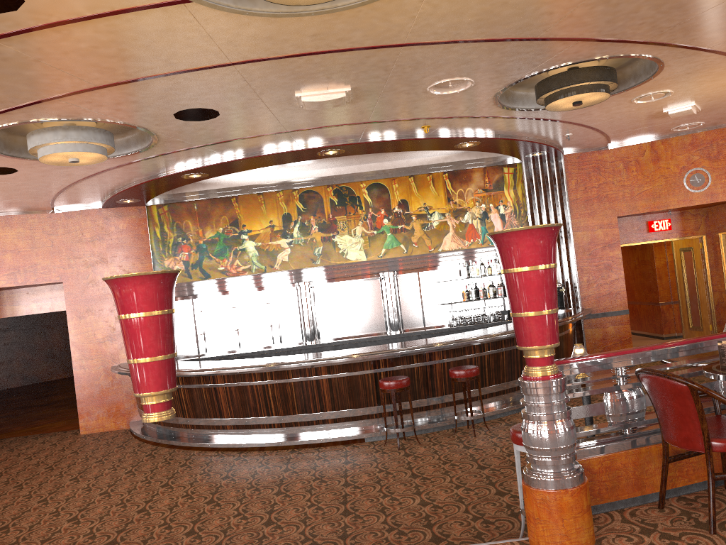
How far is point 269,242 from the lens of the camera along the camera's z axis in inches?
410

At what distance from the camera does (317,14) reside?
405 cm

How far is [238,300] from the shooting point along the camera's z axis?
1059 centimetres

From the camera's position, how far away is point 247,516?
5.34 meters

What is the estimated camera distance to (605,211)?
33.6ft

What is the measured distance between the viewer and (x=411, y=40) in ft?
15.4

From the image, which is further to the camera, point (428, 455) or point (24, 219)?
point (24, 219)

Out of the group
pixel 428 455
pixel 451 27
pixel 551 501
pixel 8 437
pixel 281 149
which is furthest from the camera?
pixel 8 437

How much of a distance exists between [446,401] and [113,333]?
5.56 m

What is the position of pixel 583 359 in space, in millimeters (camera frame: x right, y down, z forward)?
(1270, 449, 3616)

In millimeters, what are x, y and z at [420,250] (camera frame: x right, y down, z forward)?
(961, -517, 10459)

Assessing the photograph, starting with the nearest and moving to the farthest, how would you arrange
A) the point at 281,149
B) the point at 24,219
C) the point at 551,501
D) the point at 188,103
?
1. the point at 551,501
2. the point at 188,103
3. the point at 281,149
4. the point at 24,219

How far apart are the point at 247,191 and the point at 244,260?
114cm

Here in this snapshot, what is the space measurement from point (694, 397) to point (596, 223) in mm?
7588

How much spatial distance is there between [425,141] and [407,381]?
3.06 m

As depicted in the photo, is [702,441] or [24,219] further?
[24,219]

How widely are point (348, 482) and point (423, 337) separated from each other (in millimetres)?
4545

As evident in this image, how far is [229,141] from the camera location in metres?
7.02

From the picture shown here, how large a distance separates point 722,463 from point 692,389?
0.89 m

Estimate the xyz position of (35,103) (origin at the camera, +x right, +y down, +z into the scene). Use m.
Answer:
(-2.64, -1.43, 5.07)

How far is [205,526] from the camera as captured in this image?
5208 mm

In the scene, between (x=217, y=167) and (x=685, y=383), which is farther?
(x=217, y=167)

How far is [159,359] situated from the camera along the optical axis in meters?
3.16
